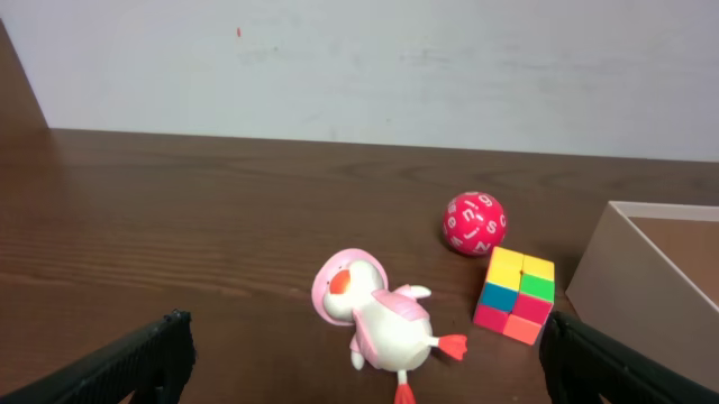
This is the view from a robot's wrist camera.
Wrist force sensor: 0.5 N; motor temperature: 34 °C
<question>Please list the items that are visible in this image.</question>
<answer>A white and pink bird-like toy, a pink ball with white letters, a multicoloured cube, a pale open box and two black gripper fingers are visible on or above a dark wooden surface.</answer>
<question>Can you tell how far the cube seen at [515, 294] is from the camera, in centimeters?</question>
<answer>27.1 cm</answer>
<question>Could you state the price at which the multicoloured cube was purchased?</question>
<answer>The purchase price of the cube cannot be determined from the photo.</answer>
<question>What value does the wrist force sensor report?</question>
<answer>0.5 N</answer>
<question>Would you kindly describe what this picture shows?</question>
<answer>The picture shows a dark wooden surface against a pale wall, with a few small colourful objects and a light-coloured box on it, and a black gripper reaching in from the bottom.</answer>
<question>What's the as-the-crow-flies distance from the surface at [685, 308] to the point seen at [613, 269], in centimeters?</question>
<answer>6.9 cm</answer>
